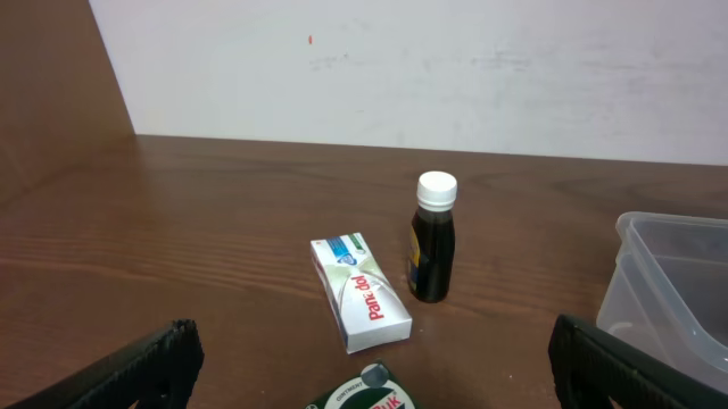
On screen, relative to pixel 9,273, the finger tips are lower.
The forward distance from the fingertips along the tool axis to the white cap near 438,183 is 185 millimeters.
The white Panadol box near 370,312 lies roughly 187 millimeters from the fingertips.
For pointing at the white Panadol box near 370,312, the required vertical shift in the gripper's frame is down.
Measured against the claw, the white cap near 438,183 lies right.
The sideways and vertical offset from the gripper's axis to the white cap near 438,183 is 53 millimeters right and 35 millimeters down.
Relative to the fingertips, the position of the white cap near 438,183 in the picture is higher.
